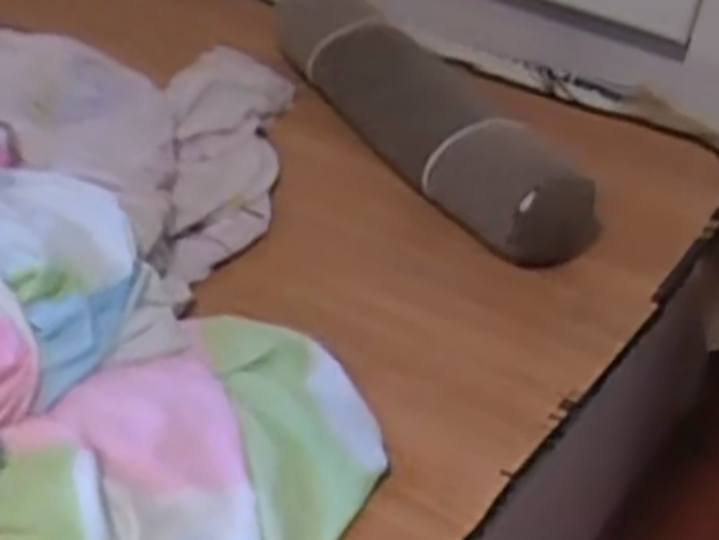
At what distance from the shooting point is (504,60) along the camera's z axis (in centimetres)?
123.8

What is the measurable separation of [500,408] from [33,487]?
35.6cm

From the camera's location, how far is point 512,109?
110.2cm

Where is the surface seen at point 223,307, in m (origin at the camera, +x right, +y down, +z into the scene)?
(-0.112, 0.031, 0.906)

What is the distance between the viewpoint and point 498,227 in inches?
38.54

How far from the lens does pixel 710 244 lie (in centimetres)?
104.8

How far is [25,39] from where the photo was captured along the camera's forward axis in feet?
3.751

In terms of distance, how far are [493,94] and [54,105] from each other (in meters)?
0.449

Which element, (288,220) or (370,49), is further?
(370,49)

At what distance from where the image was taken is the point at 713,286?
3.587 ft

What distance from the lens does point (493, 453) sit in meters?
0.816

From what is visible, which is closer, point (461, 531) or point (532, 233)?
point (461, 531)

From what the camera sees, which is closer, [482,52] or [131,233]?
[131,233]

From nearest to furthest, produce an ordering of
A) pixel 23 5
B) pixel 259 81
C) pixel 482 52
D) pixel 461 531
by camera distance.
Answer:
pixel 461 531 → pixel 259 81 → pixel 482 52 → pixel 23 5

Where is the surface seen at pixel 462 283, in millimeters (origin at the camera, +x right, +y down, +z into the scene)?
(91, 12, 961)

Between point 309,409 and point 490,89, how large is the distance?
19.51 inches

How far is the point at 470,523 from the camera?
2.514ft

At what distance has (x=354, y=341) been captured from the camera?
0.902 meters

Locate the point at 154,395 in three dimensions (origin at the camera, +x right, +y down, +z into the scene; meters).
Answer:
(-0.150, 0.091, 0.801)

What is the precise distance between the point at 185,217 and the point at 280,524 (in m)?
0.343

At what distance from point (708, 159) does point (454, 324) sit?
375mm

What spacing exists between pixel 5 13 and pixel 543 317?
88.0 centimetres

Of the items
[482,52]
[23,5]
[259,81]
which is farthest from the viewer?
[23,5]
